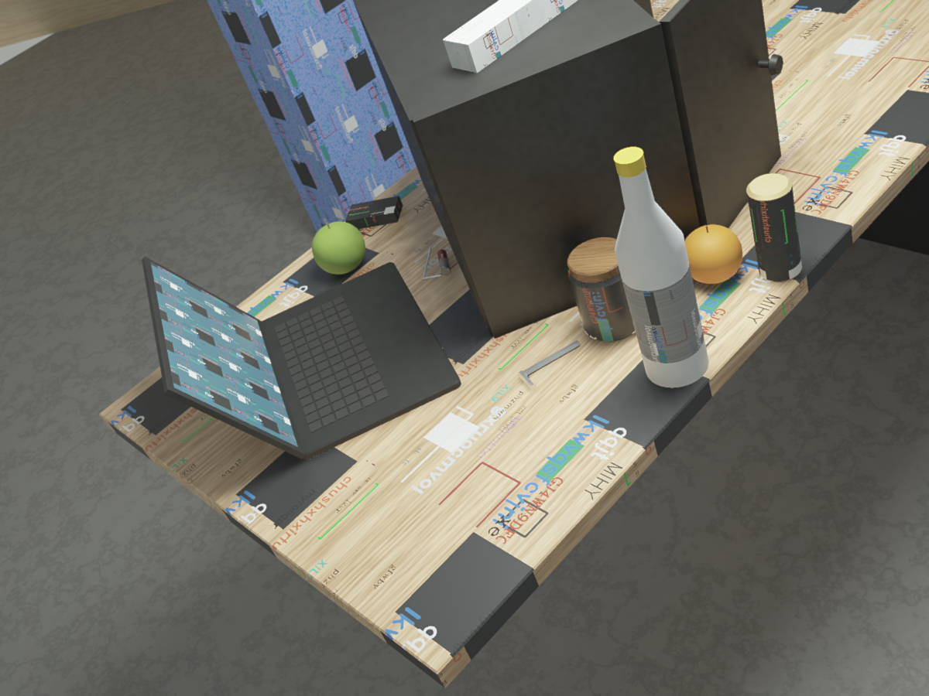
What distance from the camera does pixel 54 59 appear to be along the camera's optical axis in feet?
16.511

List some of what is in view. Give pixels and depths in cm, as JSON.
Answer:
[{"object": "box", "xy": [375, 213], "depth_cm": 171.1}, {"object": "battery", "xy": [443, 262], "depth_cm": 155.8}]

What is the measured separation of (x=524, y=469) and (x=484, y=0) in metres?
0.638

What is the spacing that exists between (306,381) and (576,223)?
42.7 cm

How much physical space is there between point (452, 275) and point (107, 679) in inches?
44.13

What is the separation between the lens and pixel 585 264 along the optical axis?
1285 mm

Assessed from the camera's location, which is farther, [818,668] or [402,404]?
[818,668]

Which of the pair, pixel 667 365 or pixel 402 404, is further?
pixel 402 404

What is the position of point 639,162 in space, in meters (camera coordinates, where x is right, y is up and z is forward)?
(0.179, 0.190, 1.076)

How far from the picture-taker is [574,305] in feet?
4.629

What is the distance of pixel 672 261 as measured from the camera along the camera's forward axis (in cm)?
113.1

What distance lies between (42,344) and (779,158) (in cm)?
230.3

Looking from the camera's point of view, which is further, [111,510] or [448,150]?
[111,510]

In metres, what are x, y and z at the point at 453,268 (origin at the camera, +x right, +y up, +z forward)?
(-0.017, 0.118, 1.564)

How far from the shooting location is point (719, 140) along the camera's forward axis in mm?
1361

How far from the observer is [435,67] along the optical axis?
1.298 meters

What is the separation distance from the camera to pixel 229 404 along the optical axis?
1295 millimetres

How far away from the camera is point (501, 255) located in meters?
1.337
